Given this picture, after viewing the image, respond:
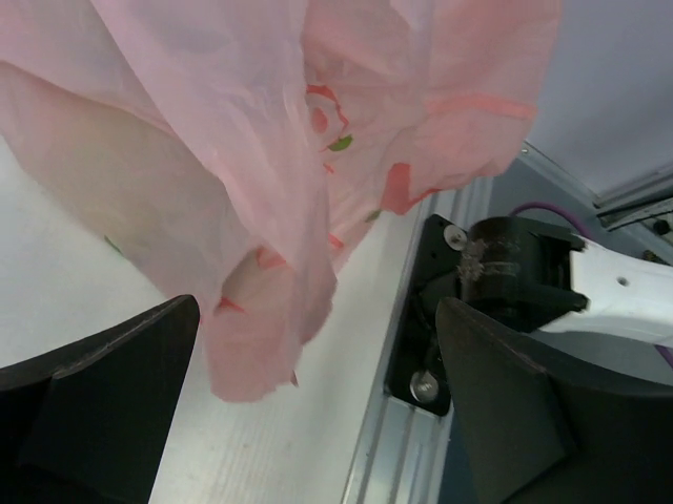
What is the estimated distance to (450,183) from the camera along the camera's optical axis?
0.300 metres

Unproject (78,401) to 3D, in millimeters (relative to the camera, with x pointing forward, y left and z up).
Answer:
(80, 50, -28)

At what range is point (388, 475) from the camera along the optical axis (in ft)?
1.146

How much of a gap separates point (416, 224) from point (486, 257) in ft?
0.493

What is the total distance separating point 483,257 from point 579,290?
0.219ft

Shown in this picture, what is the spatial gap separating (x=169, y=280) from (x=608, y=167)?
22.46 inches

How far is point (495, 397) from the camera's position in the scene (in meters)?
0.097

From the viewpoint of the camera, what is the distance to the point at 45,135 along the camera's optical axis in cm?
30.3

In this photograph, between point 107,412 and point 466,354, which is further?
point 466,354

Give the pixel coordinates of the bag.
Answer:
[263, 158]

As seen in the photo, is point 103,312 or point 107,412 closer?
point 107,412

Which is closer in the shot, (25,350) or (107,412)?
(107,412)

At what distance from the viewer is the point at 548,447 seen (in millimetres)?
74

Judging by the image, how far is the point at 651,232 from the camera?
60.3cm

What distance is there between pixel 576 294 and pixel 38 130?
0.404 meters

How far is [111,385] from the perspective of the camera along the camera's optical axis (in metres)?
0.092

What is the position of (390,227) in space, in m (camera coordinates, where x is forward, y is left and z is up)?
(0.427, -0.061, 0.033)

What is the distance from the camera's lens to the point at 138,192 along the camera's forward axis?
0.309 meters
